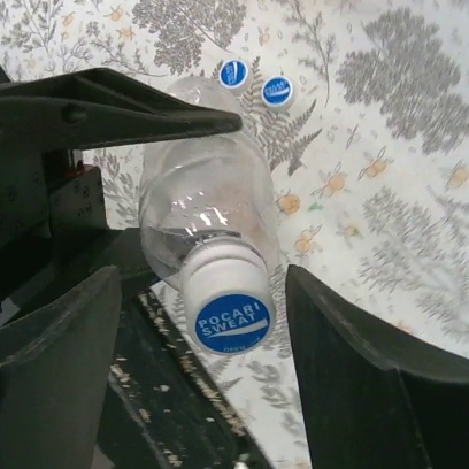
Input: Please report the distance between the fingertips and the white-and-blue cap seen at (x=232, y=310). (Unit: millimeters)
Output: ~16 mm.
